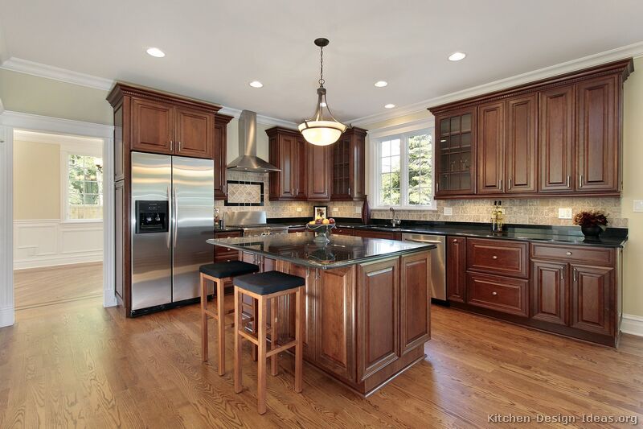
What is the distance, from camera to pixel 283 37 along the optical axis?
110 inches

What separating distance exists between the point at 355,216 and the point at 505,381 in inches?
147

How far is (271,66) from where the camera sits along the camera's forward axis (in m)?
3.42

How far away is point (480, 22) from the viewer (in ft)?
8.49

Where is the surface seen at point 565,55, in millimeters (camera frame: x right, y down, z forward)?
(2393, -1553, 3156)

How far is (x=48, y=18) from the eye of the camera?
8.31 ft

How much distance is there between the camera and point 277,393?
209cm

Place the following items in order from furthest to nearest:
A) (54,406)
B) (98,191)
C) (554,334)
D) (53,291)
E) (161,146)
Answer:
(98,191)
(53,291)
(161,146)
(554,334)
(54,406)

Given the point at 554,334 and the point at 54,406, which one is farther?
the point at 554,334

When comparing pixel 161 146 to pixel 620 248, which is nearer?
pixel 620 248

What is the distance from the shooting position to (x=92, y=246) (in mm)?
6691

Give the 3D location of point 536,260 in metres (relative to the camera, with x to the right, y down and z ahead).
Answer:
(2.09, 0.45, 3.13)

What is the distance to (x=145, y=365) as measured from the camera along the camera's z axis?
246 centimetres

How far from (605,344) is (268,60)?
13.3 feet

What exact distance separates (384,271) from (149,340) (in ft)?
7.39

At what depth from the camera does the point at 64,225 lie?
6359 mm

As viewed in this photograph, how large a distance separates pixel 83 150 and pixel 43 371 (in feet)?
18.5

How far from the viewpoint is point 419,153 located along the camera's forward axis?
4875 mm

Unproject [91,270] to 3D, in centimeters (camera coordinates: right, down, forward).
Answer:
(-428, 105, 598)

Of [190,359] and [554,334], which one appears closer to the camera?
[190,359]

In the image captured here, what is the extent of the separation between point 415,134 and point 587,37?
229 cm

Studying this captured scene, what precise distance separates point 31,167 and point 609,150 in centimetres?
865

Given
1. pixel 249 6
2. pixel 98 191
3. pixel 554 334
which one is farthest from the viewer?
pixel 98 191
